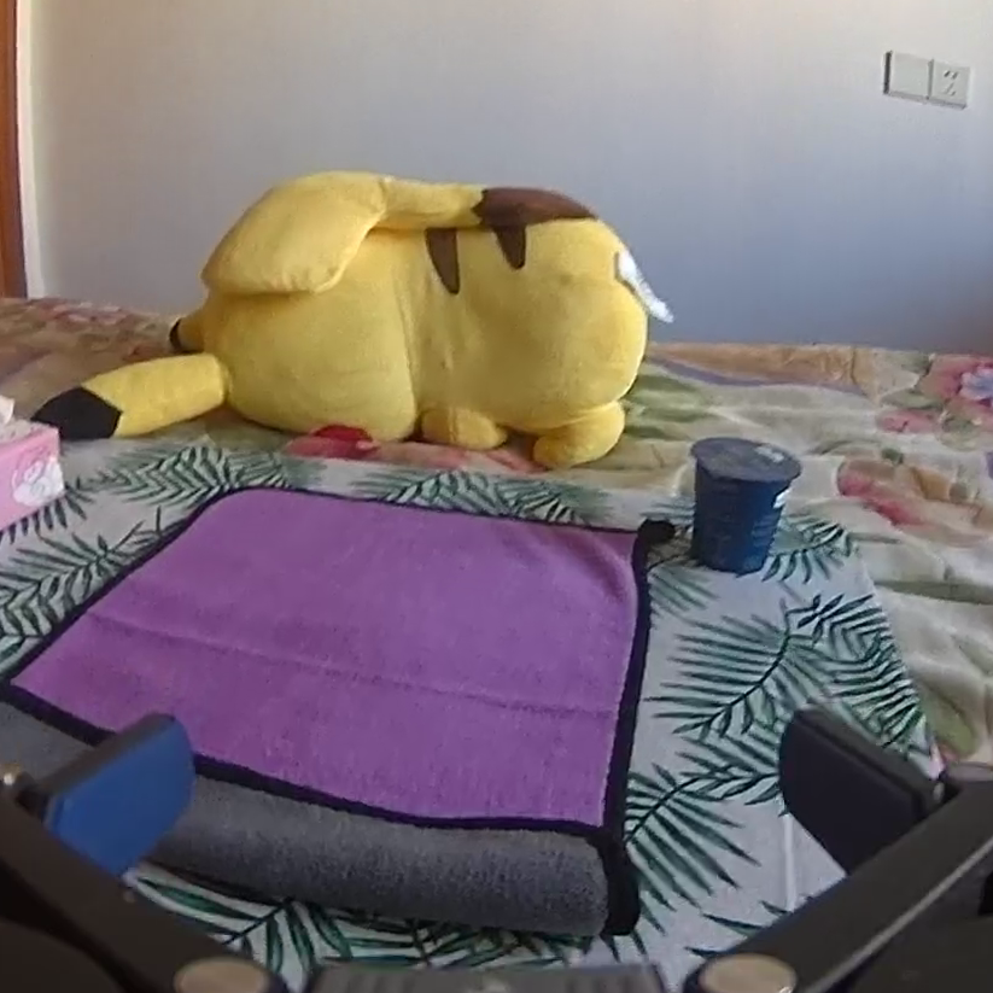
Q1. After the wrist spins the camera 180 degrees about its viewing axis, where does the dark blue cup at (742, 478) appear, left or right?
A1. Left

Q2. The arm nudges the dark blue cup at (742, 478) directly toward the yellow plush toy at (395, 309). In which image direction does the dark blue cup at (742, 478) move, right or left?
A2. Left

Q3. Which side of the photo, bottom or top, should a crop start from so that the dark blue cup at (742, 478) disappears before the yellow plush toy at (395, 309)?
A3. Bottom

